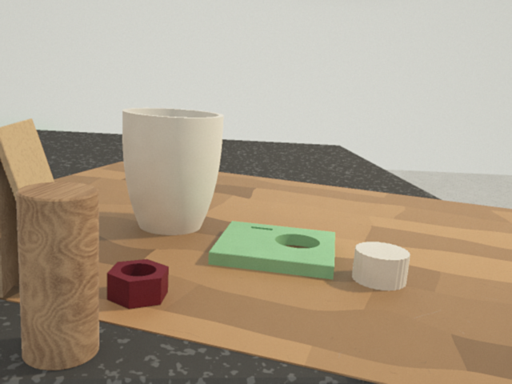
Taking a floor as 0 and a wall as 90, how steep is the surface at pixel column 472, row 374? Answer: Approximately 0°.
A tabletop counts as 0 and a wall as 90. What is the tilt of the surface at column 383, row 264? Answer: Approximately 90°.
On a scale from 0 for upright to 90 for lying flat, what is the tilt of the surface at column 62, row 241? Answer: Approximately 0°.
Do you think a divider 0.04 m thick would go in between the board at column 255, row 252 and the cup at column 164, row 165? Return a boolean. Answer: False
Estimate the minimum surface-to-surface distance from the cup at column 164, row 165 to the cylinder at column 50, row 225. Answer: Approximately 0.15 m.
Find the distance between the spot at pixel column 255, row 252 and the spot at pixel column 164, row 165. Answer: Approximately 0.10 m.
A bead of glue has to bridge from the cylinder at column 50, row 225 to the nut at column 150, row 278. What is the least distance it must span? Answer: Approximately 0.03 m.
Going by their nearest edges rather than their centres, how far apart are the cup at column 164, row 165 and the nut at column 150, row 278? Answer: Approximately 0.09 m.
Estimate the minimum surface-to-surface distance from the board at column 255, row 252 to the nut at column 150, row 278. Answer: Approximately 0.05 m.
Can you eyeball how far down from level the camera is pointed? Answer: Approximately 13°.
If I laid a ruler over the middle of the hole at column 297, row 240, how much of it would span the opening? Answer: Approximately 0.04 m.
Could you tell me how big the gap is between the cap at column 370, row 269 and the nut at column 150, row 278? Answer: Approximately 0.13 m.
